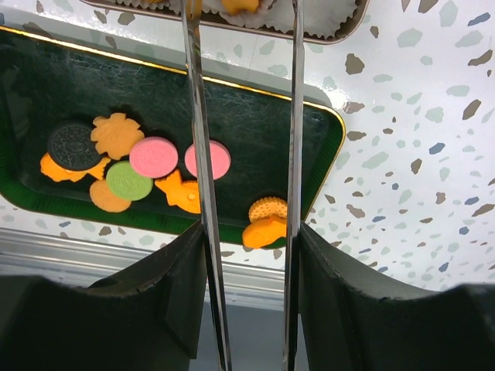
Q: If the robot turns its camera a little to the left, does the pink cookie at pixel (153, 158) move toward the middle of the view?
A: Yes
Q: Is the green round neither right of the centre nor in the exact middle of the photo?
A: Yes
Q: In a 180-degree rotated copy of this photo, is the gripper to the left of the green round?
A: Yes
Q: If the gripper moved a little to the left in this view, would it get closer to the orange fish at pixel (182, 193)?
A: Yes
